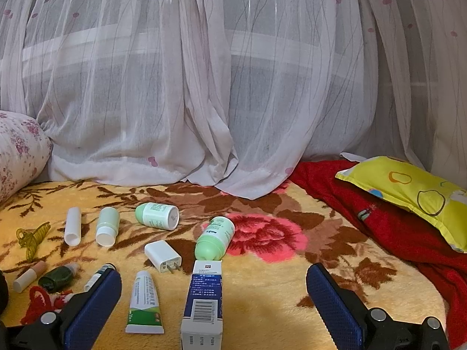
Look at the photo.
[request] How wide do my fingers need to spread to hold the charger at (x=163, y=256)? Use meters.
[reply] roughly 0.042m
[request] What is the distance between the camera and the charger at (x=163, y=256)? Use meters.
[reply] roughly 0.336m
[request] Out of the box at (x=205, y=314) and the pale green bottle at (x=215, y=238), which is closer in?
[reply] the box
